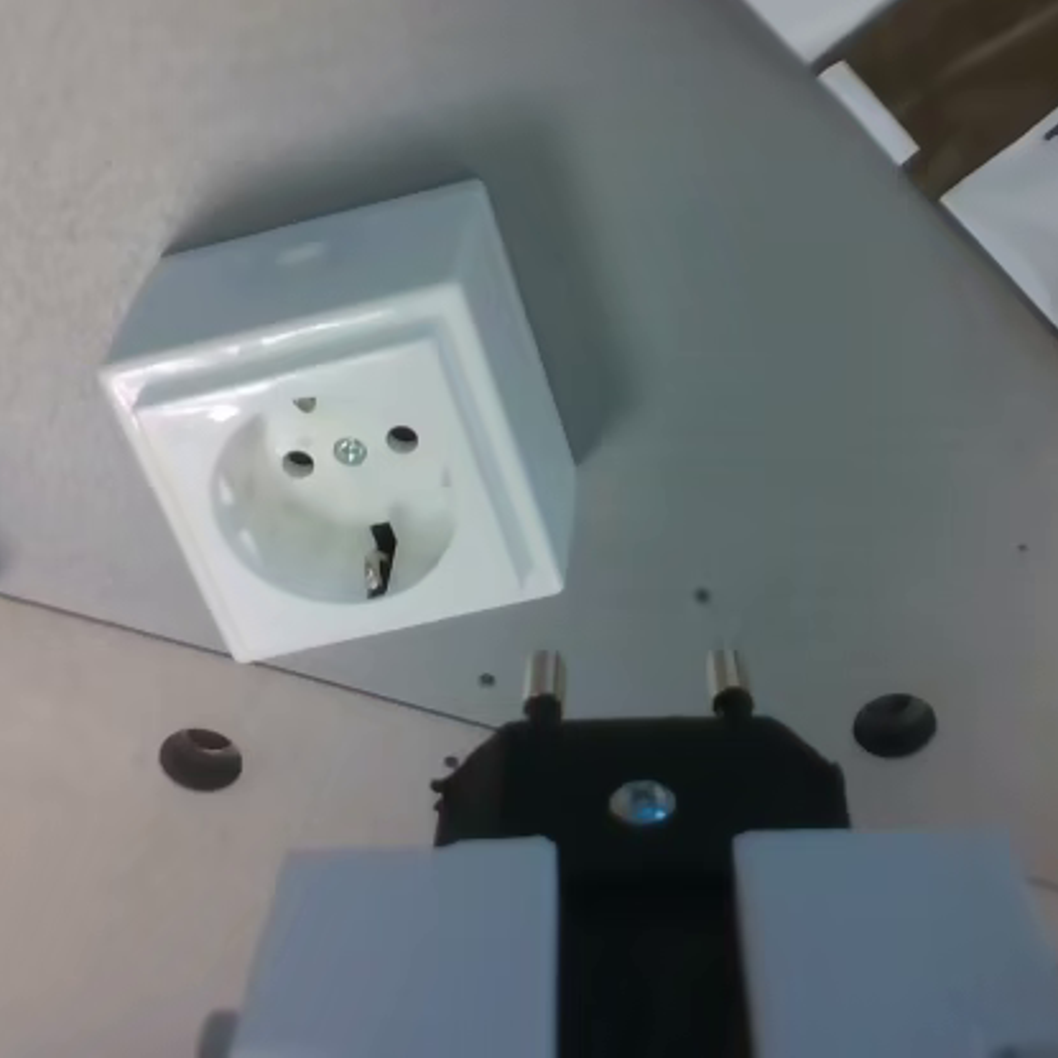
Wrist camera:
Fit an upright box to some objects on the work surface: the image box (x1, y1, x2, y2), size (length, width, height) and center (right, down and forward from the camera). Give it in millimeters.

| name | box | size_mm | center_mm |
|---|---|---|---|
| white power socket | [99, 184, 576, 660] | [64, 61, 53] | [-30, -22, 280] |

